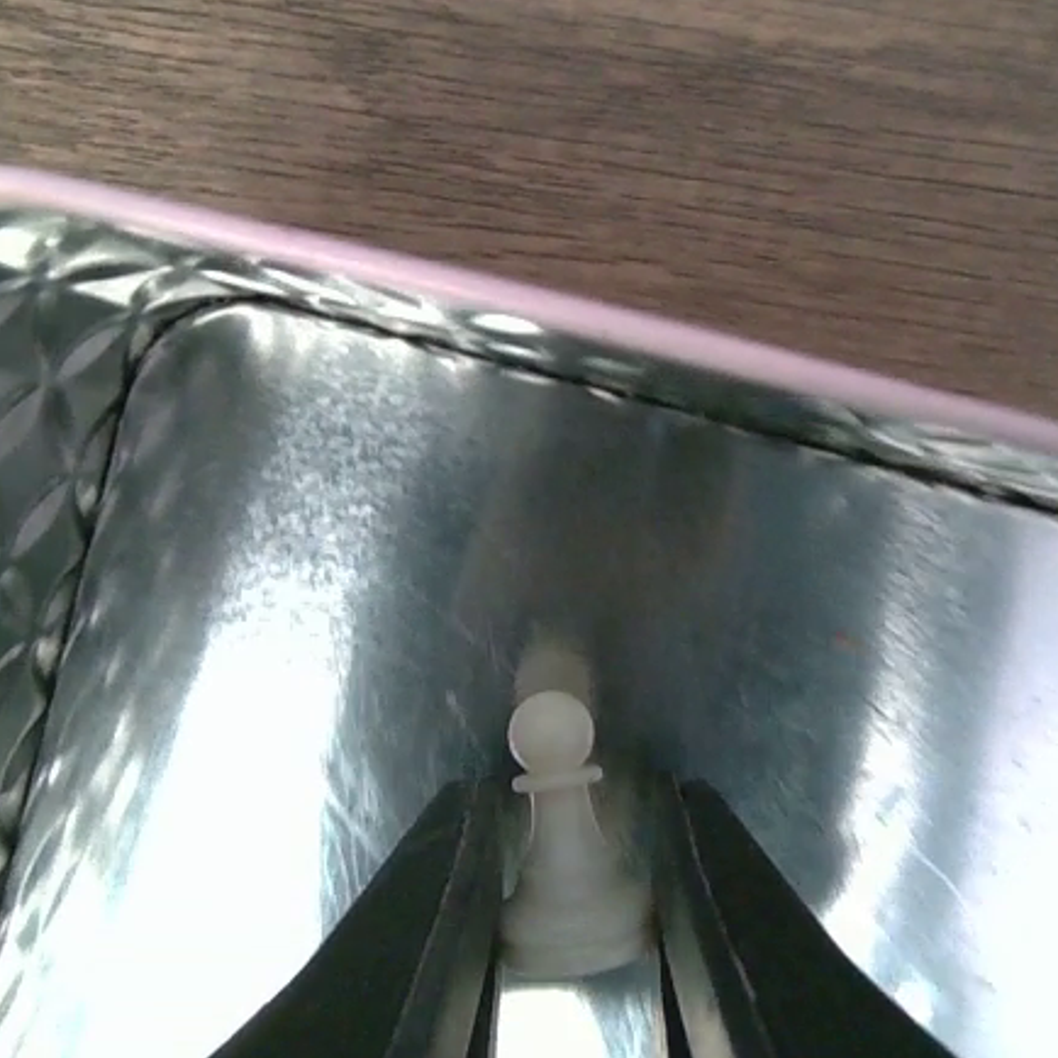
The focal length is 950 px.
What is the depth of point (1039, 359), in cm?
10.5
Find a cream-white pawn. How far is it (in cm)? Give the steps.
Pixel: (576, 915)
Edge pixels: (575, 698), (575, 976)
Span in the image = 976 − 698 = 278 px
Real span ≈ 2.7 cm
Depth = focal length × real span / span in the image = 950 × 2.7 / 278 = 9.2 cm
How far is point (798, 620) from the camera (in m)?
0.103
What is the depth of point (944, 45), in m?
0.104
